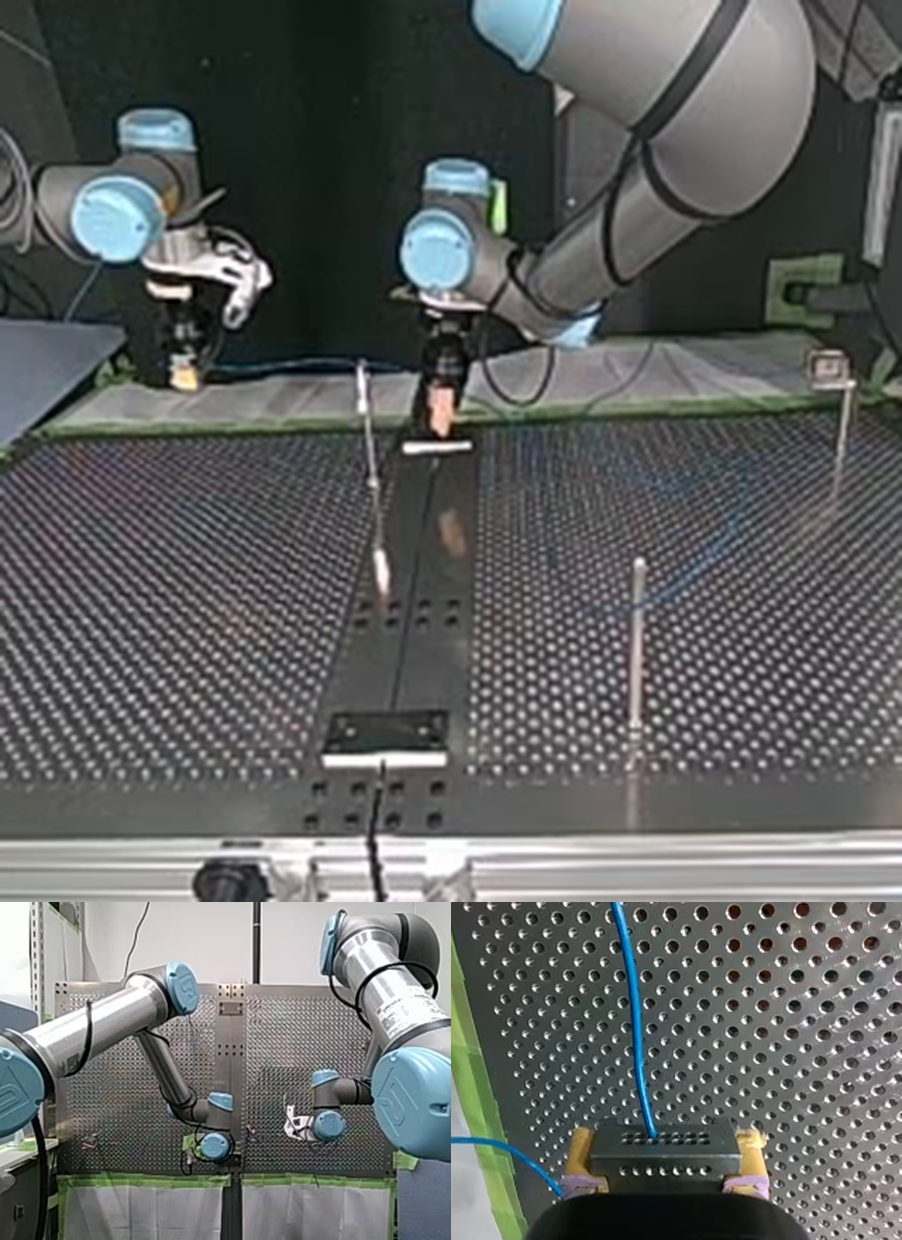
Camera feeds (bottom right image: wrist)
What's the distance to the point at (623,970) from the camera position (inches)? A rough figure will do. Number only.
12
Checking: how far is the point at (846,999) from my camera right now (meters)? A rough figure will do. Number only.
0.28
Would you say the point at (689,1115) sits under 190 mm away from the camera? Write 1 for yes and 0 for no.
0
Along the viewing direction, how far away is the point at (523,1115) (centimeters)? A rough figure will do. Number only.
40
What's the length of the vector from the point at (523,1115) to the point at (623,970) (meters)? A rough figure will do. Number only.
0.18
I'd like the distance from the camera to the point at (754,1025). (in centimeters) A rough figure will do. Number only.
30
